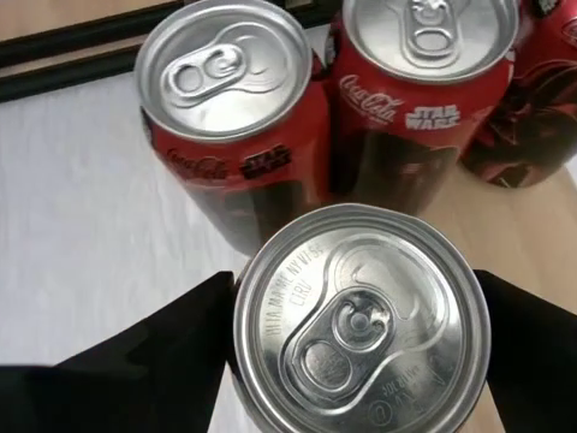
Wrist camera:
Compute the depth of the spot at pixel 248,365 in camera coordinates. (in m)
approx. 0.079 m
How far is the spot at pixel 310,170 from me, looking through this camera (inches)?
approx. 5.4 in
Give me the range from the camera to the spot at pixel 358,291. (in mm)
approx. 83 mm
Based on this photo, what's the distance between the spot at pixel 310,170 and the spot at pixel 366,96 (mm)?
approx. 31 mm
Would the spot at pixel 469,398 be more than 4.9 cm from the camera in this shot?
yes
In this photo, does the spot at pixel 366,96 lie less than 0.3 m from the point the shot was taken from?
yes
